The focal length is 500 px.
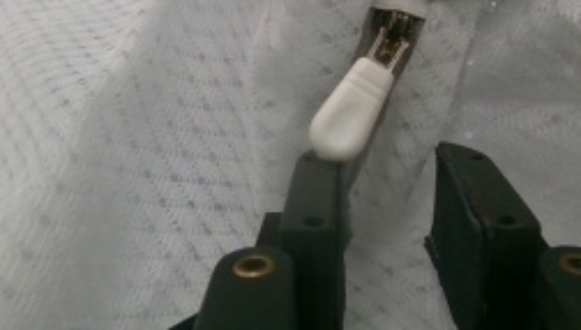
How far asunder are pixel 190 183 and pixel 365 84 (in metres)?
0.051

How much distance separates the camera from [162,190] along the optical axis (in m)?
0.120

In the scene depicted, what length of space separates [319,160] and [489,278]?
0.036m

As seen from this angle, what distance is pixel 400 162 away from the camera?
0.098 meters

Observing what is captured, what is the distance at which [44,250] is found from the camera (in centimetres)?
12.4

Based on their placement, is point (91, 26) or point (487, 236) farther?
point (91, 26)

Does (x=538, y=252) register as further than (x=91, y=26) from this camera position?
No

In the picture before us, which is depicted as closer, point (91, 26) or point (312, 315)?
point (312, 315)

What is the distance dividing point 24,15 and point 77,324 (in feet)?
0.435

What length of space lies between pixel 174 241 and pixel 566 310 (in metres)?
0.084

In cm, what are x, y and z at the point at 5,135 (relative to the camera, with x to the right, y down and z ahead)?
(-8.4, -0.9, 15.7)

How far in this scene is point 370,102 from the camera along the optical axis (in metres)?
0.086

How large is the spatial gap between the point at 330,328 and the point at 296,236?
0.046ft

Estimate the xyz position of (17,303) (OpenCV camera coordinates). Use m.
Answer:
(-0.061, 0.031, 0.119)

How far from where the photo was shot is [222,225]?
0.377 feet

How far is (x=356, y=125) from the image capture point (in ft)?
0.283

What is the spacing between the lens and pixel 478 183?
80 millimetres

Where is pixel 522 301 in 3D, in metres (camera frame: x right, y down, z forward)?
(0.034, 0.020, 0.070)

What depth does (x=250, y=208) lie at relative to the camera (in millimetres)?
114

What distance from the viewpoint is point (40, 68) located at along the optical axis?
171 millimetres
